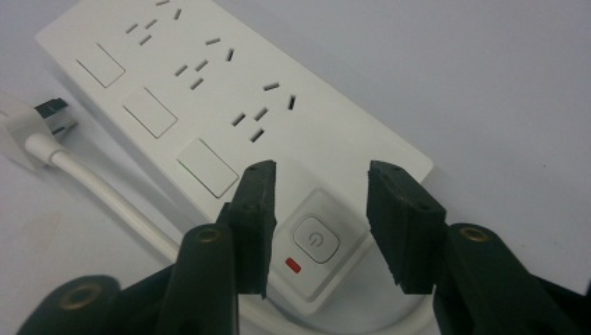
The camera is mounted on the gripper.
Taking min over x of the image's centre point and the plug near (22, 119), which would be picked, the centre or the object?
the object
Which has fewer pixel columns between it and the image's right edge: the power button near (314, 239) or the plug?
the power button
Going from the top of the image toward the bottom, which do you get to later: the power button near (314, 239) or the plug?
the power button
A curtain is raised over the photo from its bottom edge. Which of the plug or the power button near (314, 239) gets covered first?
the power button
